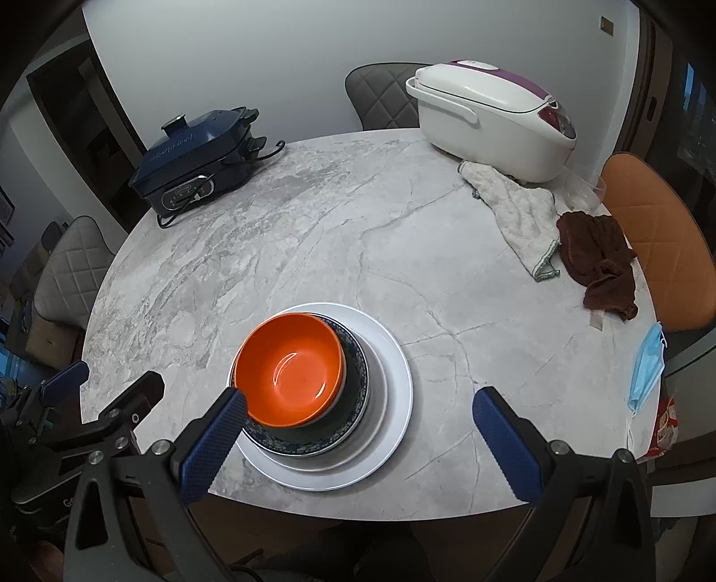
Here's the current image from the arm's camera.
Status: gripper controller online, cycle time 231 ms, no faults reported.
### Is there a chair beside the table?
Yes, there is a chair beside the table.

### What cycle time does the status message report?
The reported cycle time is 231 ms.

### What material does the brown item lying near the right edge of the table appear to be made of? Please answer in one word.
Fabric

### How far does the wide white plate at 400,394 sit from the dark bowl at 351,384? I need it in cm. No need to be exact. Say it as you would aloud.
six centimetres

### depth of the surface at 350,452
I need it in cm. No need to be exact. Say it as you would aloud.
twenty-five centimetres

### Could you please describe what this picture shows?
The picture shows a round marble-patterned table holding a stack of dishes, a dark blue cooking appliance, a white appliance with a purple lid section, cloths and a face mask, with gripper parts visible in the foreground.

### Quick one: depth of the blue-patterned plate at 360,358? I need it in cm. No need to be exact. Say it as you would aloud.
twenty-six centimetres

